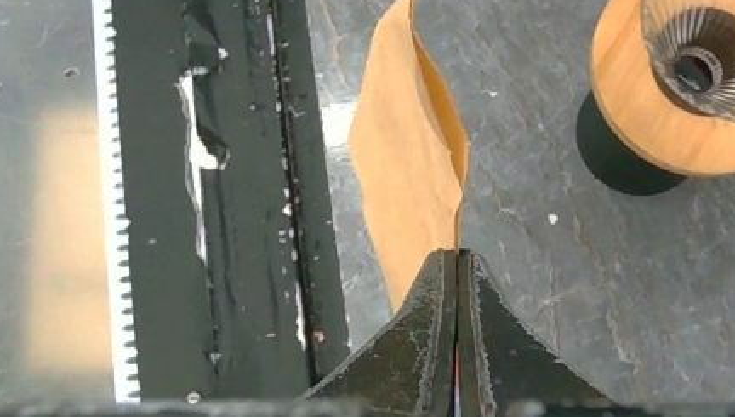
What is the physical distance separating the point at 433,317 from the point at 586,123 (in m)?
0.42

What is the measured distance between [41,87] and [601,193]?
0.41m

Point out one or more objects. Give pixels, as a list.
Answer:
- filter [412,142]

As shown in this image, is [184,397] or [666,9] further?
[184,397]

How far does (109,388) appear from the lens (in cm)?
51.4

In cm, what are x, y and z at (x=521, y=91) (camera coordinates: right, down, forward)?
(11.2, -8.5, 51.6)

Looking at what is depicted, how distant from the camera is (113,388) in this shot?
51.4cm

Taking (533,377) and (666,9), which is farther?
(666,9)

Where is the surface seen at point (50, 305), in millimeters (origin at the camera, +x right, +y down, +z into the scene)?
(-210, 65, 528)

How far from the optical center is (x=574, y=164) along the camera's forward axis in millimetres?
503

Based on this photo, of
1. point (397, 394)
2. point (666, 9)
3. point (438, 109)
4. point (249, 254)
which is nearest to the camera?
point (397, 394)

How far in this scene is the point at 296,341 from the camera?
0.51 m

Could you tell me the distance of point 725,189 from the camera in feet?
1.60

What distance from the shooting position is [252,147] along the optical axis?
20.90 inches

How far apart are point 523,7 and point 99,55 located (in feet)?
1.01

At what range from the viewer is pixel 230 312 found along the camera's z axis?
0.51m

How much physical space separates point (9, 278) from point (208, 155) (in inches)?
6.13

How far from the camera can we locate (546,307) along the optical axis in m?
0.49
